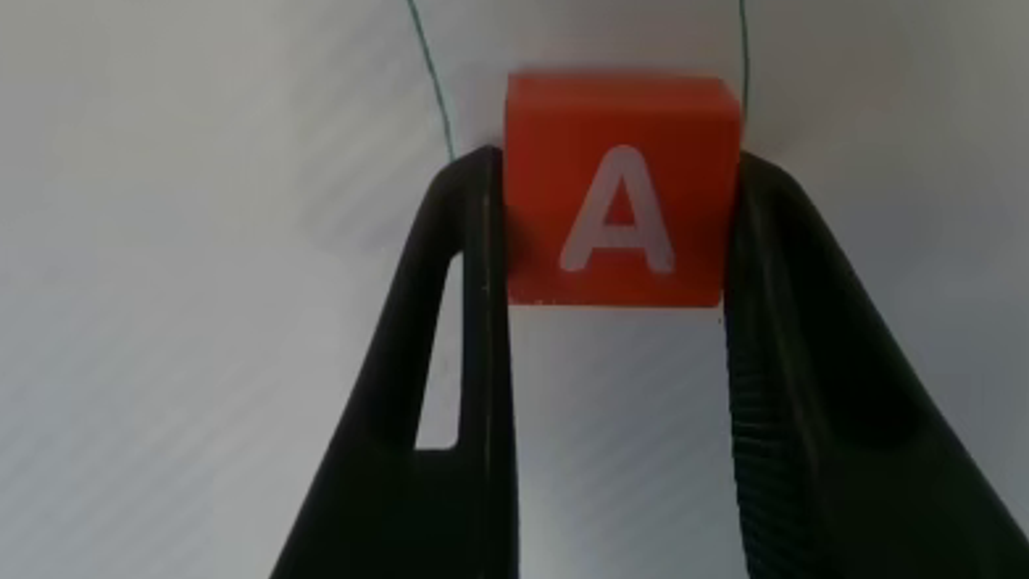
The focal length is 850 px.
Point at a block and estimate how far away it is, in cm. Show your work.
Position in the image: (617, 138)
Edges: (619, 302), (623, 73)
Span in pixels = sqrt((623 - 619)^2 + (302 - 73)^2) = 229 px
Real span: about 3.1 cm
Distance = focal length * real span / span in pixels = 850 * 3.1 / 229 = 11.5 cm
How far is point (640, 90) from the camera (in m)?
0.114
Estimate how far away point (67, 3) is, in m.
0.123
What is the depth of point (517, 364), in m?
0.143
